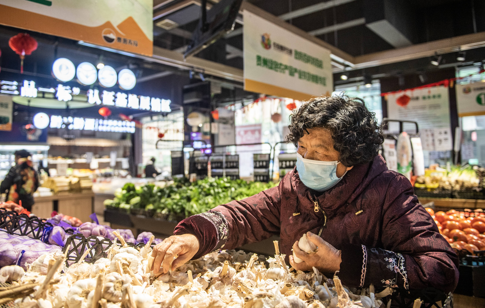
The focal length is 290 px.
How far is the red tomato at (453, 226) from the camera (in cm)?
220.5
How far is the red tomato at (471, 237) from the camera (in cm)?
196.9
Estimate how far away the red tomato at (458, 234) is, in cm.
200.6
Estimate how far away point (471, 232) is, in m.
2.084
